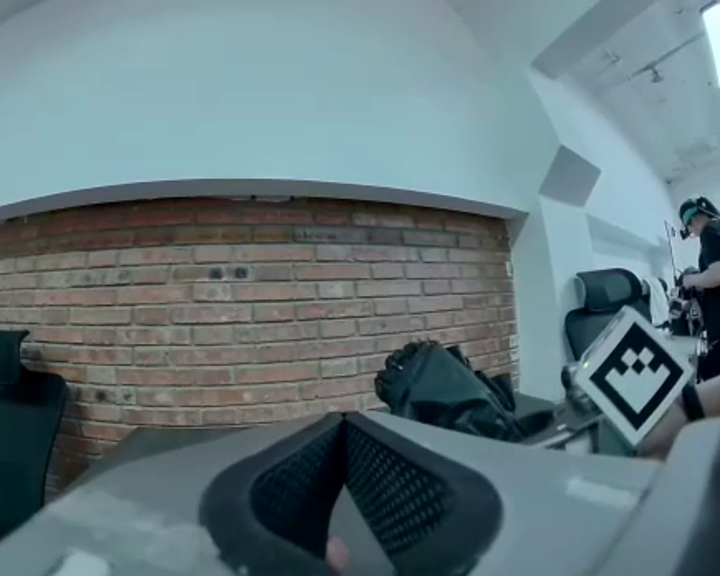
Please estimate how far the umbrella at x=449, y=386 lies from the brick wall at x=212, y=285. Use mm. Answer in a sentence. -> The brick wall at x=212, y=285 lies at a distance from the umbrella at x=449, y=386 of about 654 millimetres.
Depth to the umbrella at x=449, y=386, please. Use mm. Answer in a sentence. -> Seen from the camera, the umbrella at x=449, y=386 lies at a depth of 207 millimetres.
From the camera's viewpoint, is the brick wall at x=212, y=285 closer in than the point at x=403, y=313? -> Yes
